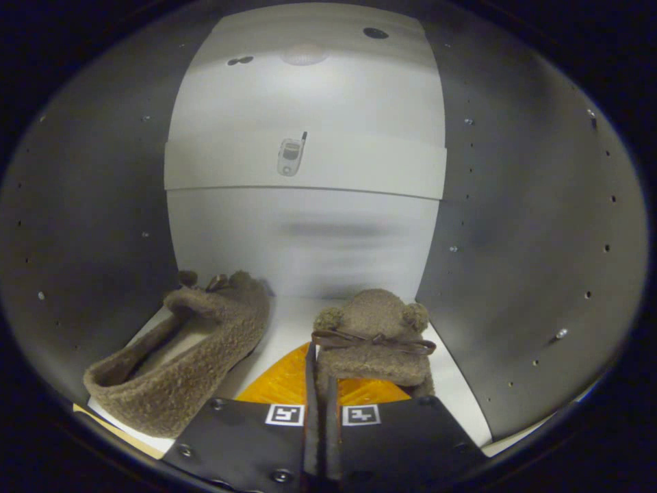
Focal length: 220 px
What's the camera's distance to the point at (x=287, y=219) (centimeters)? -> 26.0cm or so.
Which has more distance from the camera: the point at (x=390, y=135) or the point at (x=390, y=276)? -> That would be the point at (x=390, y=276).
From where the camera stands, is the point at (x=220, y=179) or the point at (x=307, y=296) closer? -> Pretty sure it's the point at (x=220, y=179).
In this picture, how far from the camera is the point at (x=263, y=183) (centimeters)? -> 24.2cm from the camera.
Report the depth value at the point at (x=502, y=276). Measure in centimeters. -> About 13.6cm.
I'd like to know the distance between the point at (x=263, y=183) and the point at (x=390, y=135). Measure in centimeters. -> 15.9cm
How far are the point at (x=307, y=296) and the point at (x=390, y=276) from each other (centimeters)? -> It comes to 11.8cm.
